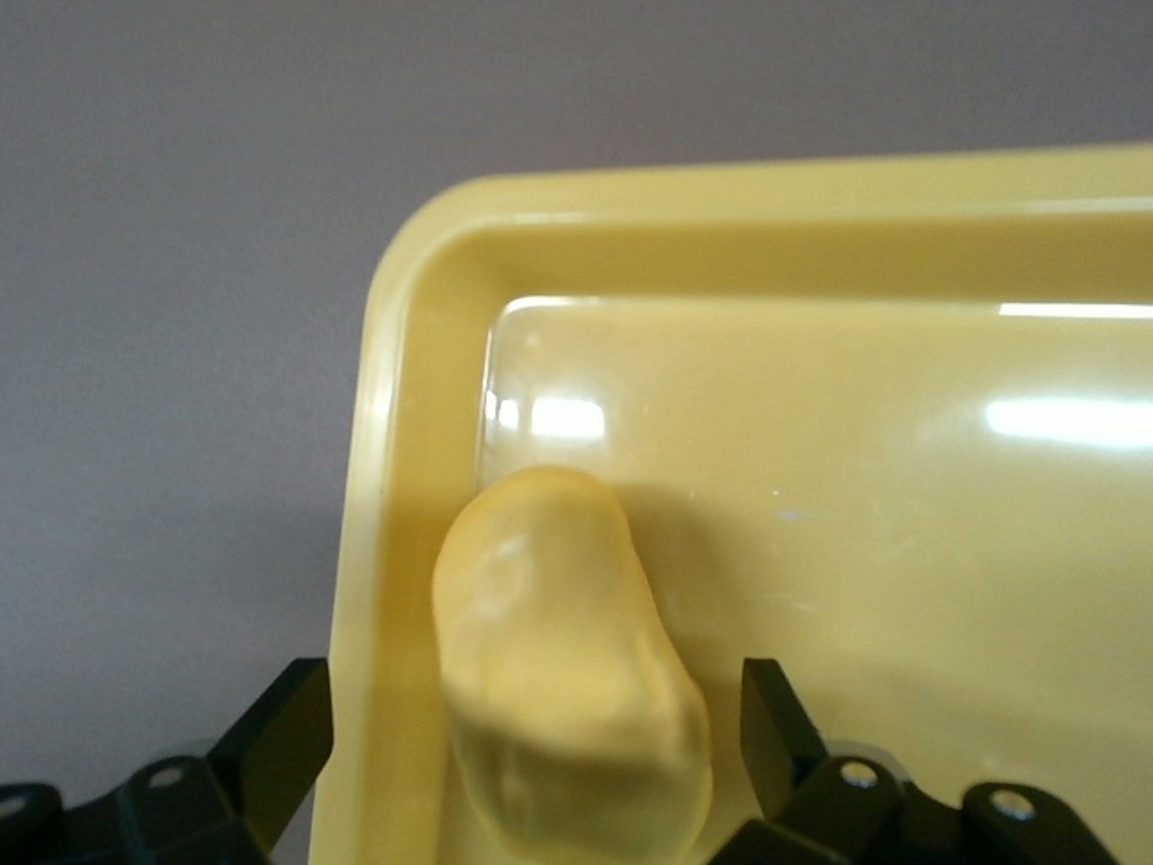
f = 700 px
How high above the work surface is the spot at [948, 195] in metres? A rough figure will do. ~0.02 meters
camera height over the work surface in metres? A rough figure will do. ~0.19 meters
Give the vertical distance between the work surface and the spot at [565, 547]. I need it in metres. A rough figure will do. ~0.03 meters
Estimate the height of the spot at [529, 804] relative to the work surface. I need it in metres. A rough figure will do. ~0.03 meters
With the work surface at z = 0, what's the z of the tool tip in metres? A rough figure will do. ~0.04 meters
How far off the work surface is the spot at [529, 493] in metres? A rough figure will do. ~0.03 meters
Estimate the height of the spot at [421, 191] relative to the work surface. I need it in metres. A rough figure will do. ~0.00 meters
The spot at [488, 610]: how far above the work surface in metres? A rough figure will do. ~0.04 meters
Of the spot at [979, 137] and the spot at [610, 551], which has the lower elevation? The spot at [979, 137]
